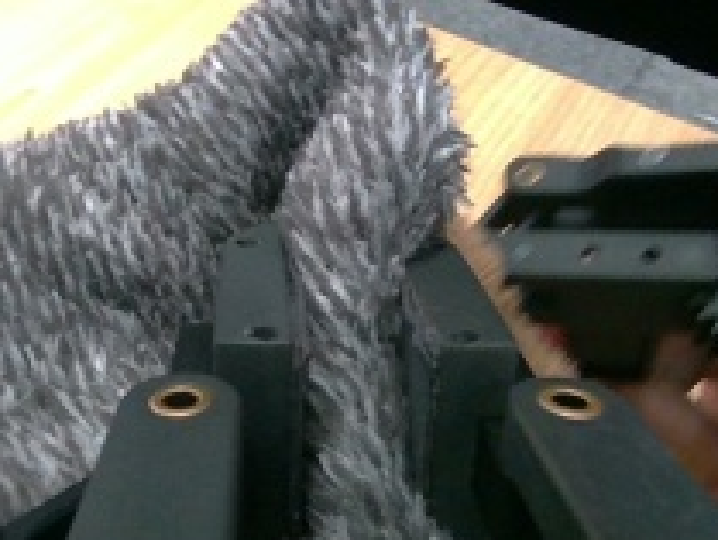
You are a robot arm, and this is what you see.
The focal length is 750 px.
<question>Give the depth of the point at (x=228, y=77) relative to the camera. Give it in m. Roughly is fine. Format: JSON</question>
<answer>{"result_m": 0.12}</answer>
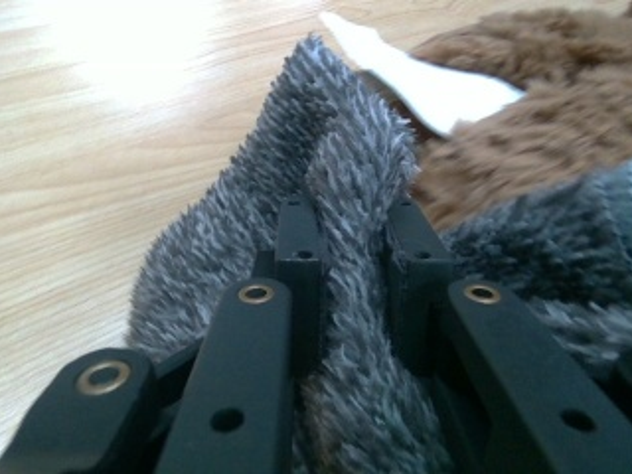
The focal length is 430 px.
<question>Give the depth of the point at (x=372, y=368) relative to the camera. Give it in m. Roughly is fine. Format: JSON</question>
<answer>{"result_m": 0.08}</answer>
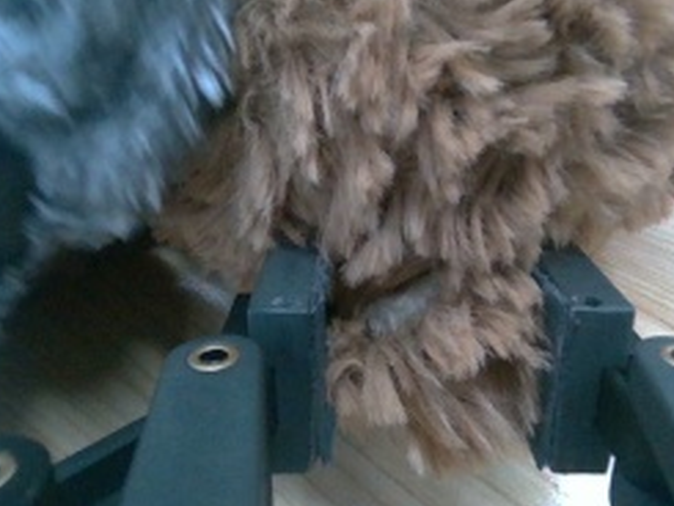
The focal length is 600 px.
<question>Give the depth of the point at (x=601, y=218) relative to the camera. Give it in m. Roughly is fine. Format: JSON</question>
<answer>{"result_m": 0.08}</answer>
